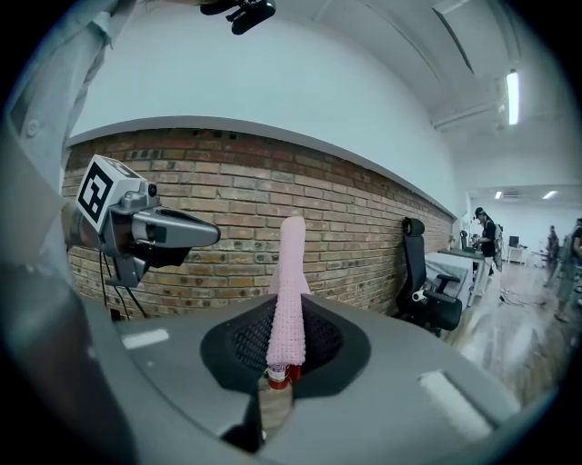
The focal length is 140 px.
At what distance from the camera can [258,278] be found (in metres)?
0.66

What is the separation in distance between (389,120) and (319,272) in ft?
4.28

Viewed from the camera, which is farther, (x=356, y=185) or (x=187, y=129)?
(x=356, y=185)

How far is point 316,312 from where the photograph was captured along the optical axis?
0.07 meters

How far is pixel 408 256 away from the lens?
891 millimetres

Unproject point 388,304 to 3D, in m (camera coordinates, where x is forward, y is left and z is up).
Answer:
(1.098, -0.976, -0.771)

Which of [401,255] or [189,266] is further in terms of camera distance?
[401,255]

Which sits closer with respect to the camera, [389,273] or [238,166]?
[238,166]

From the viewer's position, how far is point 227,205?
1.952ft

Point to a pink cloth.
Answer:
(292,258)

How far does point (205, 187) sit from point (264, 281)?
0.53 metres

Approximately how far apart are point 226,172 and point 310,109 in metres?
0.51

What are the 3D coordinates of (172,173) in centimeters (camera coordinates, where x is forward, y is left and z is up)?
(49.3, 55.1, 25.1)

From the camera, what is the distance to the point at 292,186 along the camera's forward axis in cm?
70.0

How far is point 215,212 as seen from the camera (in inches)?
22.73

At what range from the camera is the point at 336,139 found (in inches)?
24.06

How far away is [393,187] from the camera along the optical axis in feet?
3.36

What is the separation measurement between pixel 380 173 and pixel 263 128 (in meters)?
0.86
